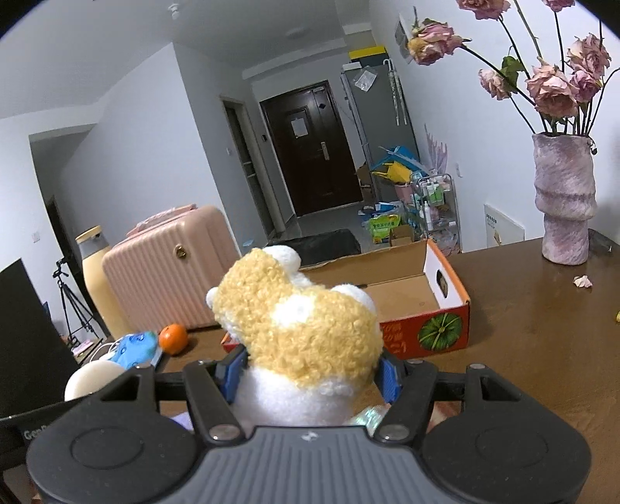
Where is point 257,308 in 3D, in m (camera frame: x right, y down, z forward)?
(-0.023, 0.013, 0.126)

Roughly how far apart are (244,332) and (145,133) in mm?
3296

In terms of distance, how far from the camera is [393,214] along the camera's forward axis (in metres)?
2.703

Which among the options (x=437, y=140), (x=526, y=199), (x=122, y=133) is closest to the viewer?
(x=526, y=199)

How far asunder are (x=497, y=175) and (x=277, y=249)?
4.356 feet

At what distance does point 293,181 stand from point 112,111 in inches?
123.40

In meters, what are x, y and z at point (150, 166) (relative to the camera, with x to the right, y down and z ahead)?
(-1.725, -1.225, 2.587)

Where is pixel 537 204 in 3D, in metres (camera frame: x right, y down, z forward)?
(0.429, -0.143, 0.407)

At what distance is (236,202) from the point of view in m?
3.041

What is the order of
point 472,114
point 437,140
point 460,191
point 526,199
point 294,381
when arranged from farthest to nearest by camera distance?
point 437,140, point 460,191, point 472,114, point 526,199, point 294,381

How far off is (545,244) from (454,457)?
0.587m

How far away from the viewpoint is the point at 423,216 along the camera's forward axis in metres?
1.988

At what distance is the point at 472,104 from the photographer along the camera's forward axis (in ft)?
3.374

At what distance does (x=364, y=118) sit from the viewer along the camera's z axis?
2.563 m

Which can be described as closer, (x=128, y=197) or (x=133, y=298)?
(x=133, y=298)

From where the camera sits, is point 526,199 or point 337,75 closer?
point 526,199

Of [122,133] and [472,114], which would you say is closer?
[472,114]

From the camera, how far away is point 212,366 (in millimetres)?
99

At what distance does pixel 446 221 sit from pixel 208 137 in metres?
2.387

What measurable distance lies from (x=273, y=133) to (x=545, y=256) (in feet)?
15.533

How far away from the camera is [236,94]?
3.409 meters

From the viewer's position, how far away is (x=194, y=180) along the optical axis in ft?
8.621

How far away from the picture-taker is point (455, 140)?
1454 mm
